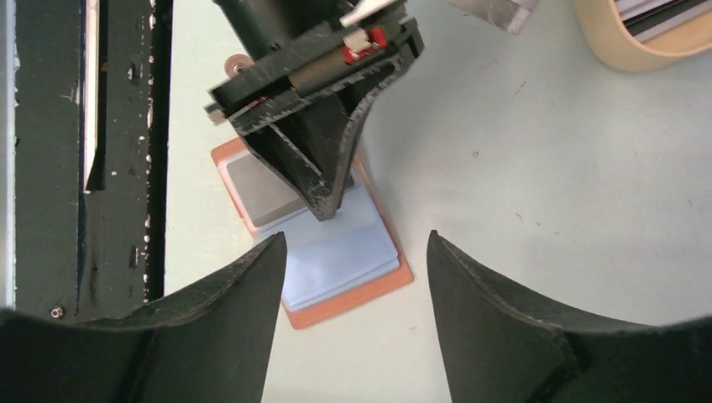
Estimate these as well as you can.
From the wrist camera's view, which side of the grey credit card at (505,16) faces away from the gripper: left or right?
Right
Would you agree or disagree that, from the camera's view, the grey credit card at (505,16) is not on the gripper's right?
Disagree
